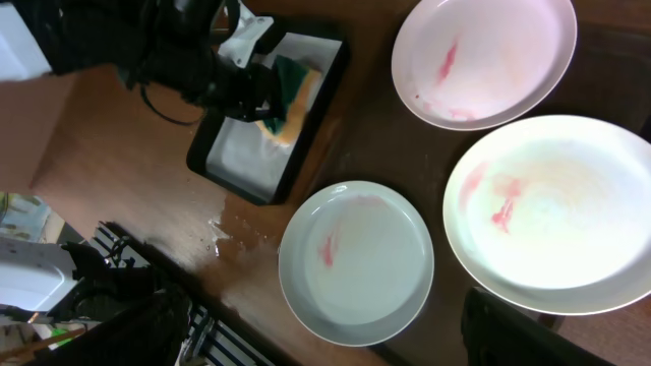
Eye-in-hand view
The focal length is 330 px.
Looking at this photo, what's the depth of the point at 51,112? Answer: 81 centimetres.
How much distance separates the camera from the point at 464,199? Answer: 35 centimetres.
How much distance separates the camera from the point at 45,64? Answer: 25 centimetres.
Camera distance of the point at 94,191? Answer: 68 centimetres.
